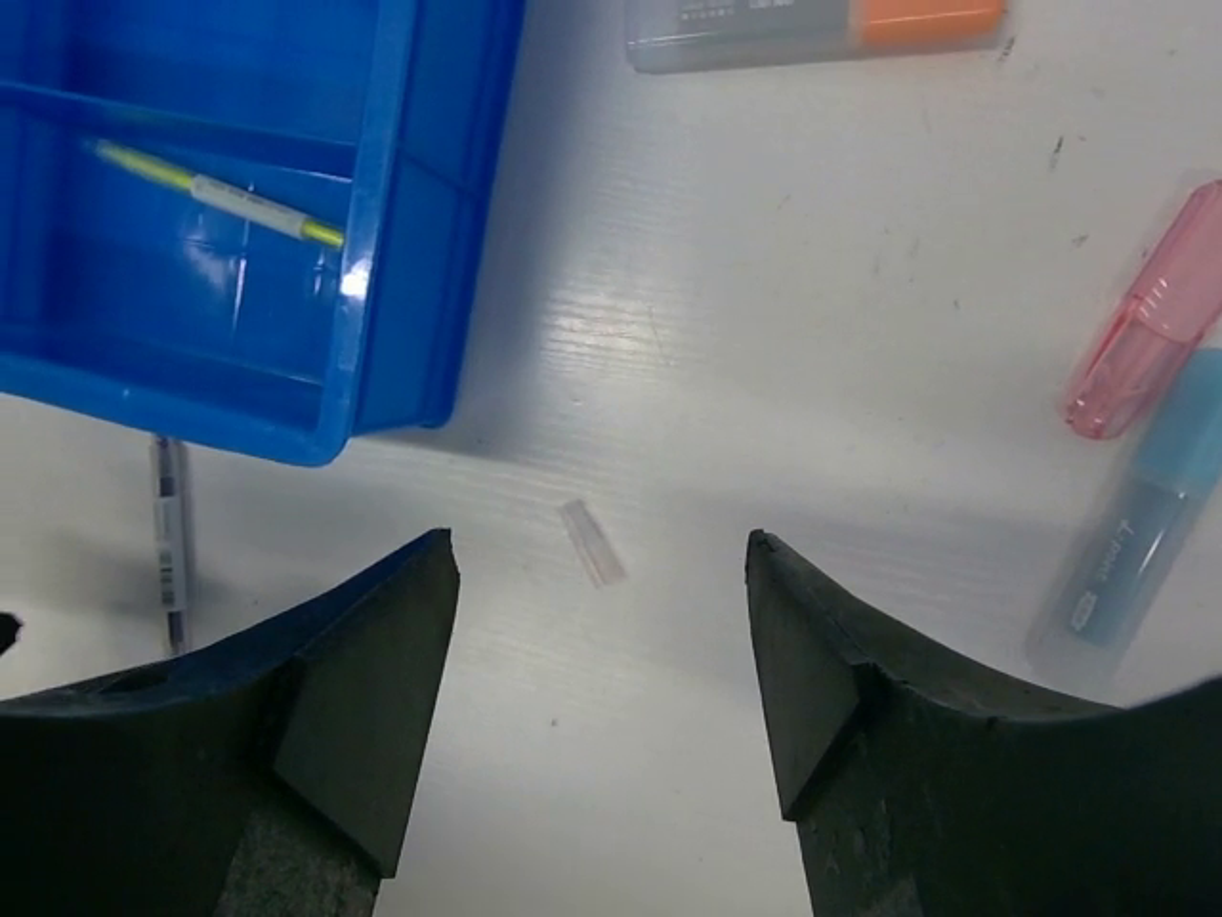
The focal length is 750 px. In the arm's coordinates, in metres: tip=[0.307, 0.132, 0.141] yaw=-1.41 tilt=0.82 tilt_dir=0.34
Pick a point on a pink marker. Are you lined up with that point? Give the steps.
Pink marker: at (1169, 310)
Going straight down, the gripper lands at: (680, 481)
Gap right in the picture: about 0.153 m
Gap up in the picture: about 0.057 m
Picture right, in the arm's axes = (cos(yaw), sin(yaw)) = (cos(-1.41), sin(-1.41)) = (0.160, -0.987)
Picture up, in the arm's axes = (-sin(yaw), cos(yaw)) = (0.987, 0.160)
Move = gap right * picture right + gap up * picture up = 0.153 * (0.160, -0.987) + 0.057 * (0.987, 0.160) = (0.081, -0.142) m
Goal = tip + move = (0.307, 0.132) + (0.081, -0.142) = (0.388, -0.010) m
Length of the move = sqrt(0.081^2 + (-0.142)^2) = 0.163 m
Lined up (within 0.02 m)? 0.163 >= 0.02, so no
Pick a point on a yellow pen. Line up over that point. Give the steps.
Yellow pen: at (252, 209)
Going straight down, the gripper lands at: (680, 481)
Gap right in the picture: about -0.158 m
Gap up in the picture: about 0.101 m
Picture right, in the arm's axes = (cos(yaw), sin(yaw)) = (cos(-1.41), sin(-1.41)) = (0.160, -0.987)
Picture up, in the arm's axes = (-sin(yaw), cos(yaw)) = (0.987, 0.160)
Move = gap right * picture right + gap up * picture up = -0.158 * (0.160, -0.987) + 0.101 * (0.987, 0.160) = (0.074, 0.172) m
Goal = tip + move = (0.307, 0.132) + (0.074, 0.172) = (0.381, 0.304) m
Length of the move = sqrt(0.074^2 + 0.172^2) = 0.187 m
Lined up before moving (within 0.02 m)? 0.187 >= 0.02, so no
